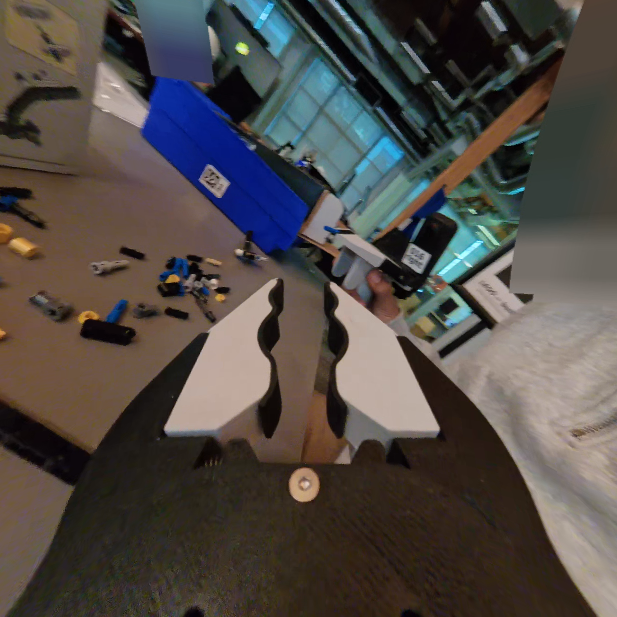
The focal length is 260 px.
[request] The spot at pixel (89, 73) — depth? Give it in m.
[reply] about 0.189 m
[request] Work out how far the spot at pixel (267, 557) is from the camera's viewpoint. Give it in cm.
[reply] about 4.1 cm
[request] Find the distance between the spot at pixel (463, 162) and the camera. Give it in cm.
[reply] about 244.8 cm
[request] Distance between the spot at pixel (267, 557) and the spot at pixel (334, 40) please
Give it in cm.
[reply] about 668.5 cm
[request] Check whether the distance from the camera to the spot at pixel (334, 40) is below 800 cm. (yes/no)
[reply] yes
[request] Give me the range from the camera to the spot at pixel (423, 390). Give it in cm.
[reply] about 7.4 cm
